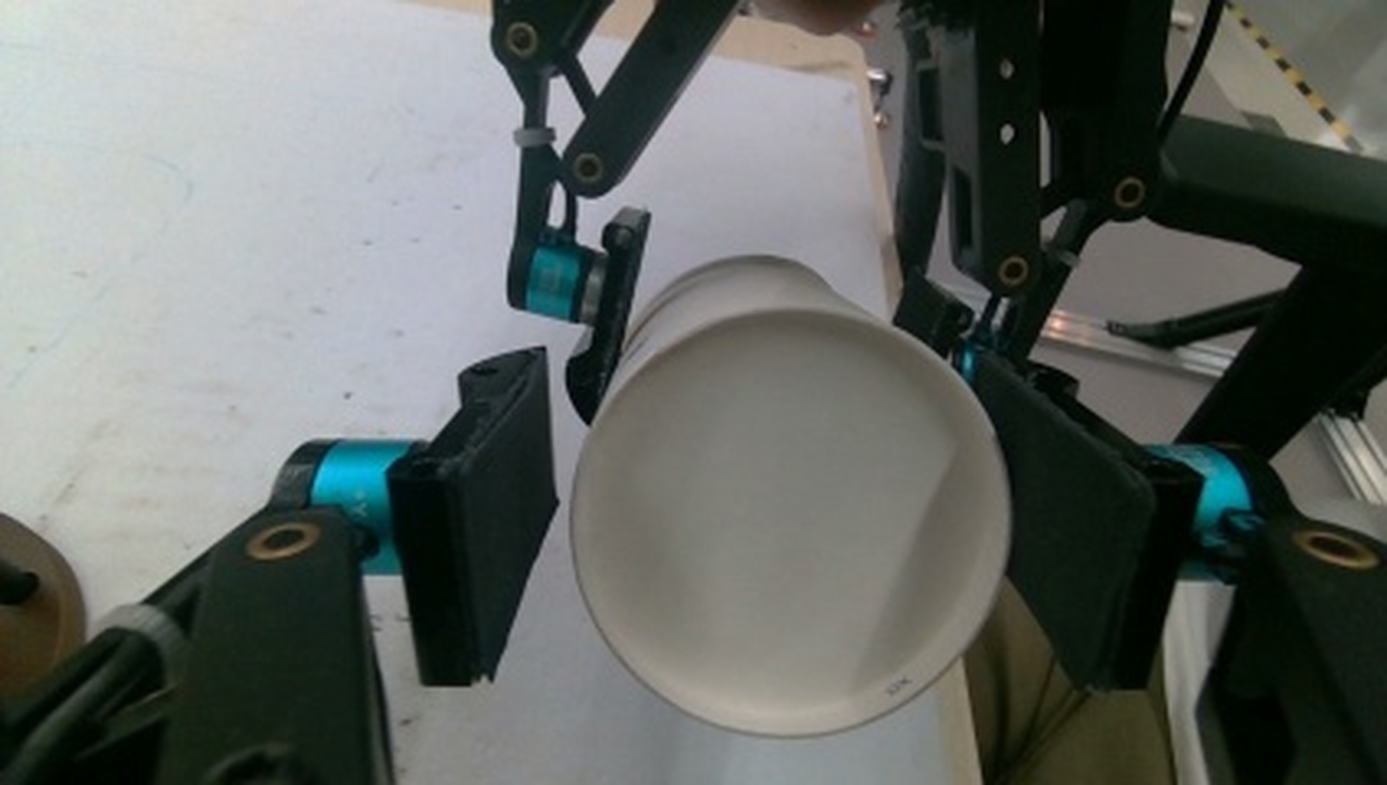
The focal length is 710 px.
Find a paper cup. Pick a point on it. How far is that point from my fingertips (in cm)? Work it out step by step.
Where the fingertips would meet: pixel (758, 431), depth ≈ 11.2 cm
Paper cup: pixel (793, 508), depth ≈ 7.9 cm
Forward = object depth - fingertip depth = 7.9 - 11.2 = -3.3 cm
Right of the fingertips ≈ 0.1 cm
Down from the fingertips ≈ 0.7 cm
Total distance = sqrt(forward^2 + right^2 + down^2) = sqrt((-3.3)^2 + 0.1^2 + 0.7^2) = 3.4 cm
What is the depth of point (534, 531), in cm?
9.2
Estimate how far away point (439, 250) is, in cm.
29.6
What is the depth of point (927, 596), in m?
0.081
